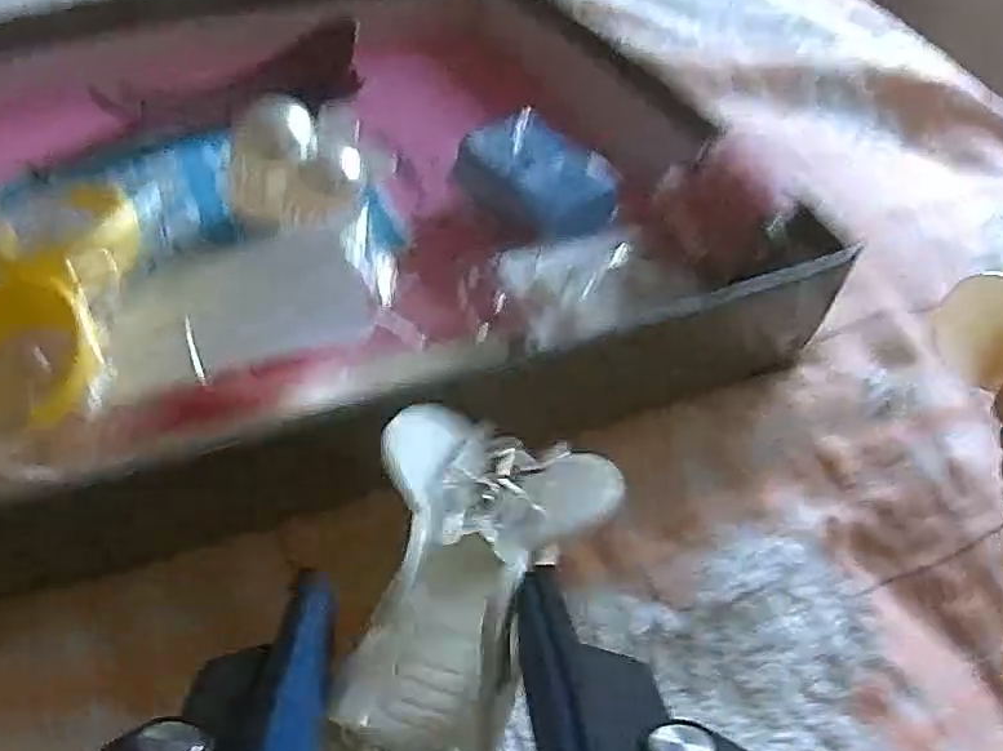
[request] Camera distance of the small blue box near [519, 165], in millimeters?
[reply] 218 mm
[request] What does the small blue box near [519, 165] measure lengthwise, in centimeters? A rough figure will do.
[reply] 5 cm
